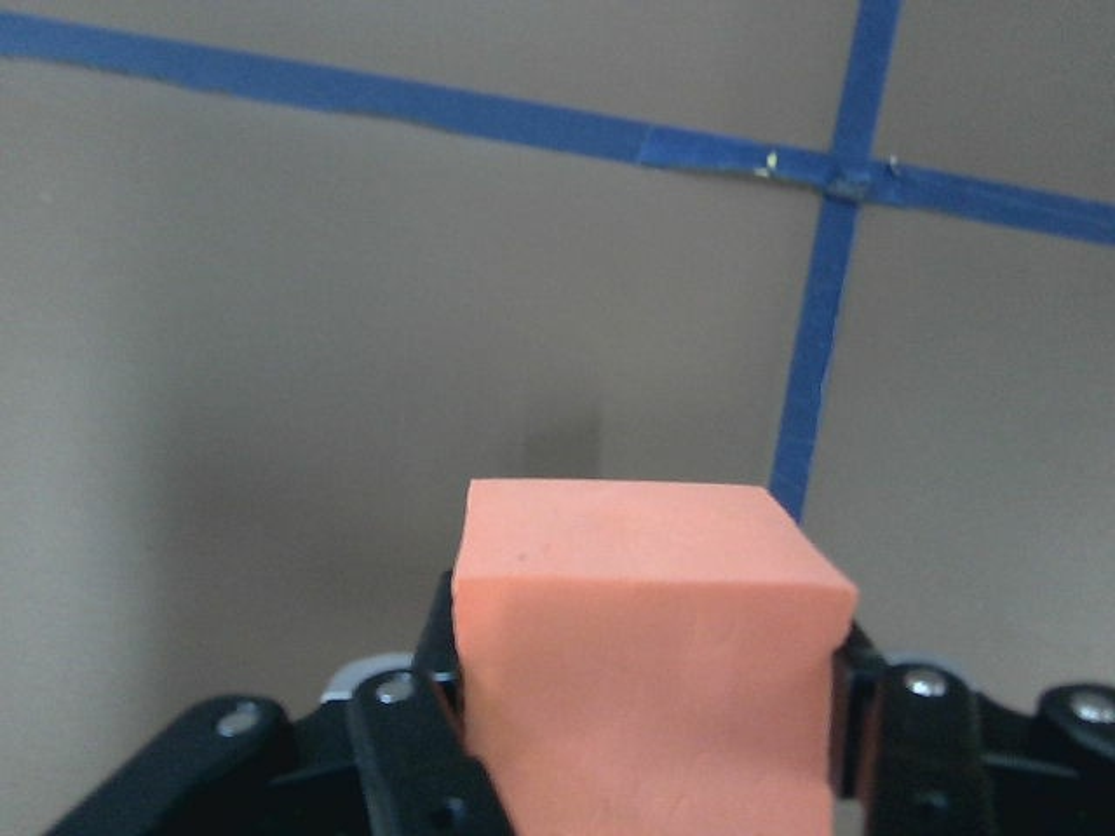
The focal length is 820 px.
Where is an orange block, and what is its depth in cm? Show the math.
Position in the image: (652, 627)
Endpoints: (460, 657), (830, 657)
Size in pixels = 830 - 460 = 370 px
Physical size ~ 5.6 cm
Depth = focal length * physical size / size in pixels = 820 * 5.6 / 370 = 12.4 cm
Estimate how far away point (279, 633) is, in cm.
22.5
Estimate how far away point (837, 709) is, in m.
0.119
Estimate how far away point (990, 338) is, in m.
0.221
